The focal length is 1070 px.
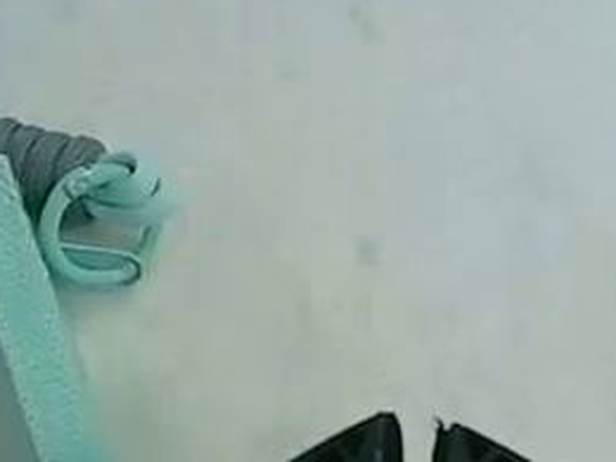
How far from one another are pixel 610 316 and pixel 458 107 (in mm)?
65

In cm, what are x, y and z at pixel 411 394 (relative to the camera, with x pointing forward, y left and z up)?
(22.4, -2.1, -3.5)

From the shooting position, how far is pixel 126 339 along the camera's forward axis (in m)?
0.231

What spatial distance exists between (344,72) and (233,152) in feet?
0.116

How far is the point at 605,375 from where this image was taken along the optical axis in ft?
0.740

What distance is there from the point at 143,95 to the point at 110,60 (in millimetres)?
13

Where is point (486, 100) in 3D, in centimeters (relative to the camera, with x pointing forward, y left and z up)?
(26.1, -4.4, 3.2)

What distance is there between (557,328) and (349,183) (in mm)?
59

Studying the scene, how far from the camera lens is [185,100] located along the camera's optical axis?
0.260 metres

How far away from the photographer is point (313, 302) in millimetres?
235

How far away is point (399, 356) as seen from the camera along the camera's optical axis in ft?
0.748

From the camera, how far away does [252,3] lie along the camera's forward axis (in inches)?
10.83

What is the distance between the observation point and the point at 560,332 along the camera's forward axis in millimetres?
230

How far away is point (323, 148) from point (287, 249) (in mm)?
28

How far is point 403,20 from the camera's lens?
27.4cm

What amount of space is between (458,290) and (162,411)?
2.66 inches

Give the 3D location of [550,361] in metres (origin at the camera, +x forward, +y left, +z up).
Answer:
(0.227, -0.052, -0.028)

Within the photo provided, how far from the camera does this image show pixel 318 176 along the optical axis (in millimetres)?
250
